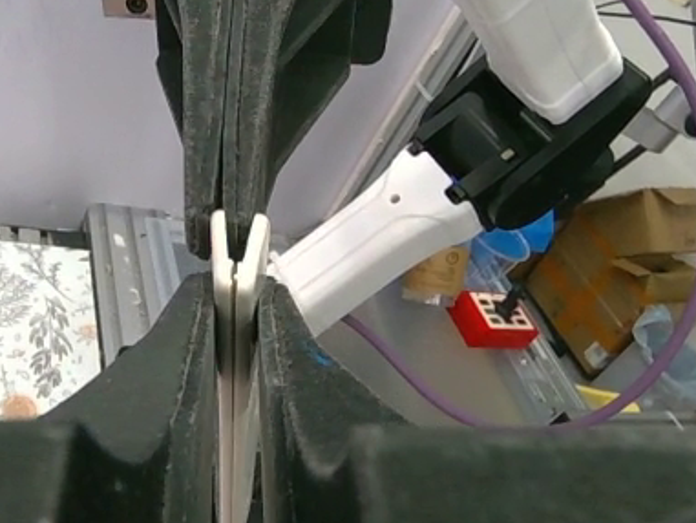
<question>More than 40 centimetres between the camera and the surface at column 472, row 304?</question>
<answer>Yes</answer>
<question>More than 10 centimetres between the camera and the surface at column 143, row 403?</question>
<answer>No</answer>
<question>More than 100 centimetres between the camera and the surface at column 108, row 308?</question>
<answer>No</answer>
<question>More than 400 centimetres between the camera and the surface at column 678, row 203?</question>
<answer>No</answer>
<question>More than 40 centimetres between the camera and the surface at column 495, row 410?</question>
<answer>Yes</answer>
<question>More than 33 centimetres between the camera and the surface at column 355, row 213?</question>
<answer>Yes</answer>
